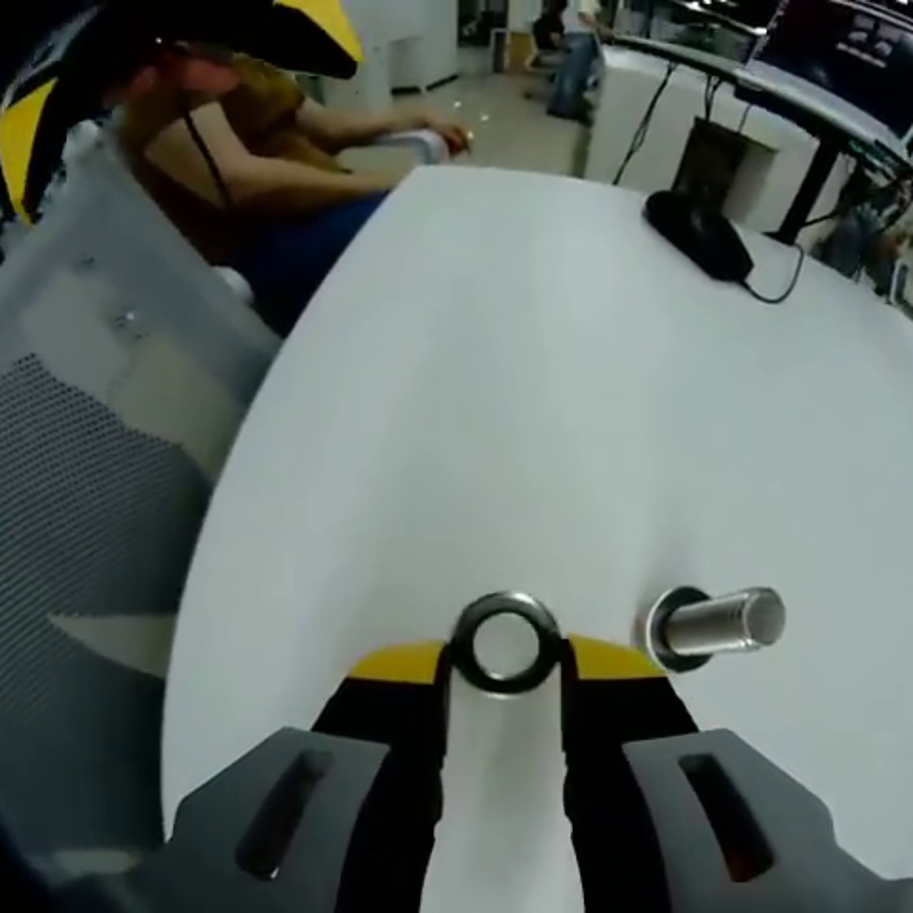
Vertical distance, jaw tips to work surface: 0.026 metres.
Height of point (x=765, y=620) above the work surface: 0.067 metres.
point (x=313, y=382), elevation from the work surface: 0.000 metres.
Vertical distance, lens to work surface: 0.165 metres.
